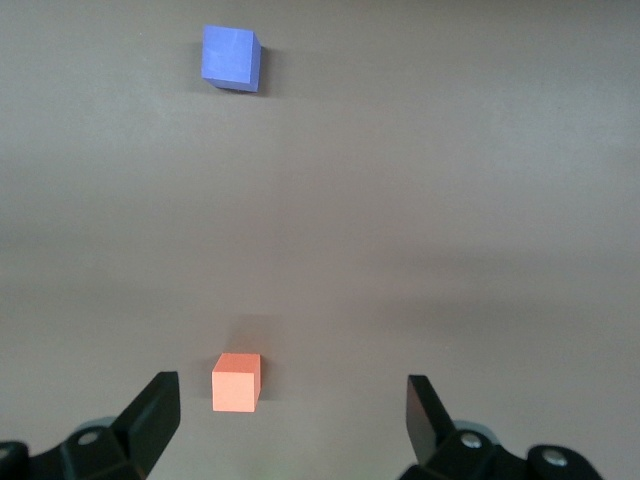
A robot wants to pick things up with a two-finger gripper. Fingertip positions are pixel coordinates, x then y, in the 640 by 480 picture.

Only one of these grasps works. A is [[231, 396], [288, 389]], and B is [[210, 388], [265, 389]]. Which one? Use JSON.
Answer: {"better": "B", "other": "finger_hits_object"}

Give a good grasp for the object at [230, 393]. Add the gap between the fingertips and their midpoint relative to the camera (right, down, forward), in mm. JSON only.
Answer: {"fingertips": [[209, 376], [266, 383]], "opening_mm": 88, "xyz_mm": [-128, 210, 585]}

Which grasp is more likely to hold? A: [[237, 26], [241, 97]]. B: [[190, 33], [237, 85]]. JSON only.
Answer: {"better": "A", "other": "finger_hits_object"}

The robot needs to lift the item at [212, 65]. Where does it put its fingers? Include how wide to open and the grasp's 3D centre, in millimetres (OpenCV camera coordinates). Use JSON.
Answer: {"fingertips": [[200, 57], [265, 65]], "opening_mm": 83, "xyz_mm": [-114, -231, 494]}

